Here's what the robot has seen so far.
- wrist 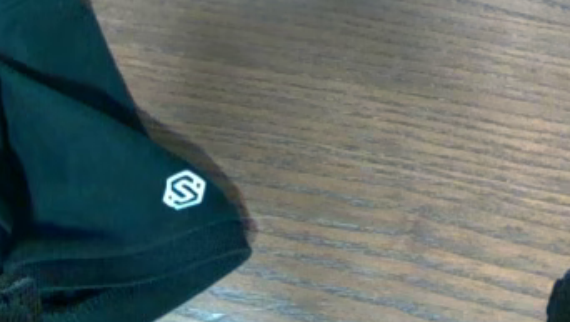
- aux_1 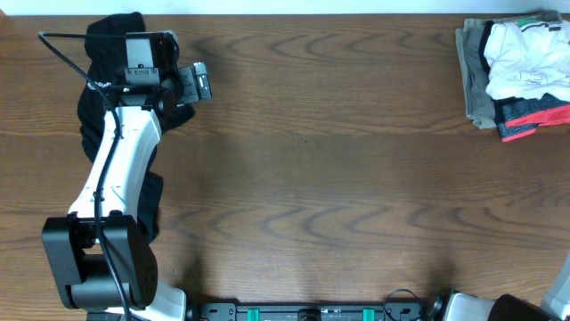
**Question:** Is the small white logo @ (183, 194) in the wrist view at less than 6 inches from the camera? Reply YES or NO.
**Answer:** NO

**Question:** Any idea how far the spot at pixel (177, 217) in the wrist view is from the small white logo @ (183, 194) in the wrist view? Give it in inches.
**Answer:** About 0.4 inches

